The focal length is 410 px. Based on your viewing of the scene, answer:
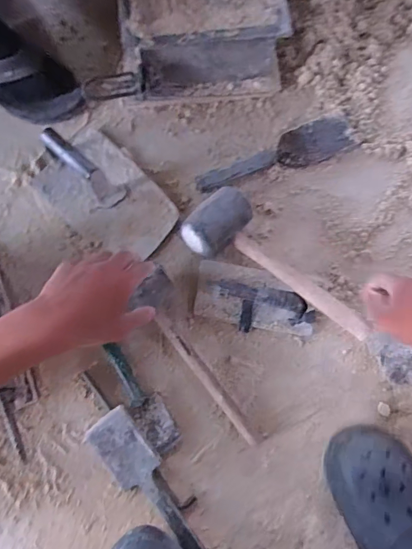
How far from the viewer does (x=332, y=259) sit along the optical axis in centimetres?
64.0

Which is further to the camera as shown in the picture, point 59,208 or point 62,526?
point 59,208

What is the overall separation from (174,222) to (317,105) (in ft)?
1.043

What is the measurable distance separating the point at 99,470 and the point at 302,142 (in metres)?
0.579

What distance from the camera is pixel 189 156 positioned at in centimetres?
68.1

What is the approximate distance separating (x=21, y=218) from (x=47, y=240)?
6.2 centimetres

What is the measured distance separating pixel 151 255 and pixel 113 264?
186 mm

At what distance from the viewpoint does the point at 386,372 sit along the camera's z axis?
0.587 m

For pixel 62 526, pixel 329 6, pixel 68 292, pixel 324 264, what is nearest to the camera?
pixel 68 292

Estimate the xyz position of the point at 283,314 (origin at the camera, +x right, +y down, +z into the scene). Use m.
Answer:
(0.116, 0.060, 0.607)

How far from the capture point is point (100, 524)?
511 millimetres

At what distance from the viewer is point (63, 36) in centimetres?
79.1

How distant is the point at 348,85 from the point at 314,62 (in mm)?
70

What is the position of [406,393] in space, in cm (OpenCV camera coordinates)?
(29.3, 17.4, 58.6)

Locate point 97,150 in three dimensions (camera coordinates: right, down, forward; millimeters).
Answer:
(-175, -199, 673)

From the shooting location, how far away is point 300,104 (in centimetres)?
70.4

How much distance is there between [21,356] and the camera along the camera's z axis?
0.323 metres

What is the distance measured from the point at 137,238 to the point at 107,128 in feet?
0.686

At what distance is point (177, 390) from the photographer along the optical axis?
573mm

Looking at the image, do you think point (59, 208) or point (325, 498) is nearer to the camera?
point (325, 498)

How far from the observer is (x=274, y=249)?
63.4 cm

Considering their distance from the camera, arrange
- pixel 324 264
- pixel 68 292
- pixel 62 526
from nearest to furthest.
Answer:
1. pixel 68 292
2. pixel 62 526
3. pixel 324 264

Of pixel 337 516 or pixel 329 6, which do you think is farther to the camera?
pixel 329 6
